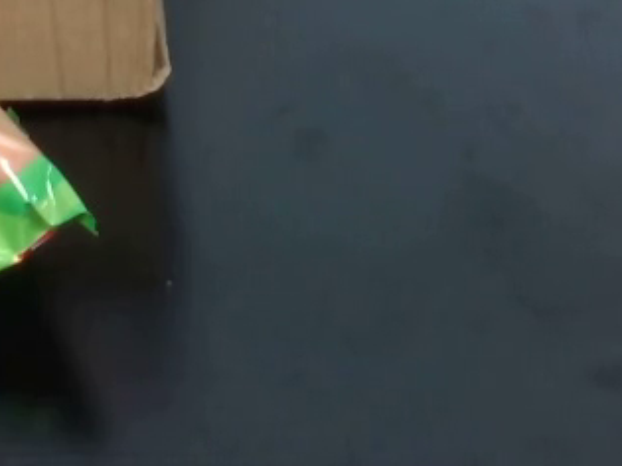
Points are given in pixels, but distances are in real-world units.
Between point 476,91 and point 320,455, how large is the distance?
0.686 ft

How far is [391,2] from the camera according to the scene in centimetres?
57.1

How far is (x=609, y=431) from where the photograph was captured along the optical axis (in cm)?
39.6

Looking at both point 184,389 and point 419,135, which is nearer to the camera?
point 184,389

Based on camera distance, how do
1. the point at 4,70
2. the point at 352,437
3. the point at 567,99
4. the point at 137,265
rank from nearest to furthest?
1. the point at 352,437
2. the point at 137,265
3. the point at 4,70
4. the point at 567,99

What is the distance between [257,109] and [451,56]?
10.0cm

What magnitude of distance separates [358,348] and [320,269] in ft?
0.13

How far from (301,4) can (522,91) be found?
11.3 cm

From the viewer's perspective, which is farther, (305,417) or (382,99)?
(382,99)

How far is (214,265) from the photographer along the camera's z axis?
0.43 m

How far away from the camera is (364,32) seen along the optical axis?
0.55 metres

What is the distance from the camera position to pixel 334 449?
381mm

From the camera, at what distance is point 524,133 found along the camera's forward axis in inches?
19.98

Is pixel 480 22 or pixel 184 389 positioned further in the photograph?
pixel 480 22

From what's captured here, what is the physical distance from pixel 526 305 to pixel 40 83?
0.21m

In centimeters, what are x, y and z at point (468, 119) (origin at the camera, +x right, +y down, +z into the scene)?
(6.8, -4.9, 51.1)

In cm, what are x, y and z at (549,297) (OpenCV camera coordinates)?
(8.7, 2.3, 43.8)

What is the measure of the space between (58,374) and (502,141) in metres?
0.21

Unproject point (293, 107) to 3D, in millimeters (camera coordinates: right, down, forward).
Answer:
(-8, -53, 506)

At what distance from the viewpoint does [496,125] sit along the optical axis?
50.9cm

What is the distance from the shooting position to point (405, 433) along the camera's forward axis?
15.27 inches

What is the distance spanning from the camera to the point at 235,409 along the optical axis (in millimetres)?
388

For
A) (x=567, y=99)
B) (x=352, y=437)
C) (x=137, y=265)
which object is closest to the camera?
(x=352, y=437)
